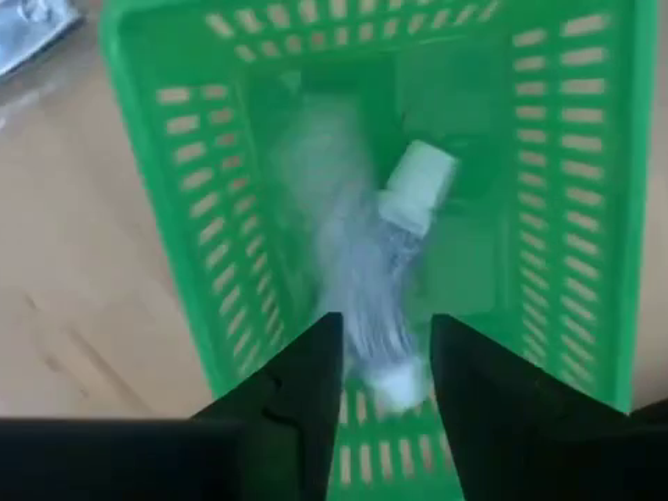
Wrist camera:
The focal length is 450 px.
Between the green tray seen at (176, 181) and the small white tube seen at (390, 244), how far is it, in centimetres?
I get 6.6 centimetres.

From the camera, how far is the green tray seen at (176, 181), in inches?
4.2 inches or so.

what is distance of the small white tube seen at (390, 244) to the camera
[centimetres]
Maybe 14.1 centimetres.

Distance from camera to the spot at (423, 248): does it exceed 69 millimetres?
Yes.

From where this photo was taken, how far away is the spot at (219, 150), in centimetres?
It's about 13.1 centimetres away.

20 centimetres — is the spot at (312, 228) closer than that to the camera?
Yes.

